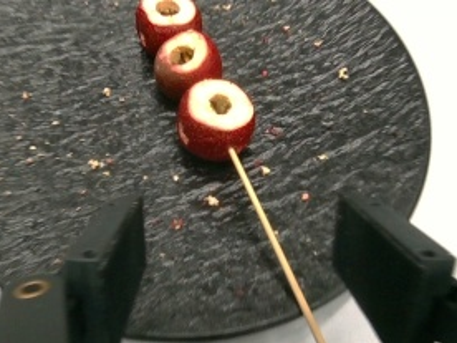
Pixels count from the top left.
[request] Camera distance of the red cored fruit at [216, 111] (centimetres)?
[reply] 14.0 cm
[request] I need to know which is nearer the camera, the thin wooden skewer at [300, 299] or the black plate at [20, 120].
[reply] the thin wooden skewer
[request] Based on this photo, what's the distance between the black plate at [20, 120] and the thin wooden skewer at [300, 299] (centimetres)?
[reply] 13.0 cm
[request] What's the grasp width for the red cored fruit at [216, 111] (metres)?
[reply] 0.029 m
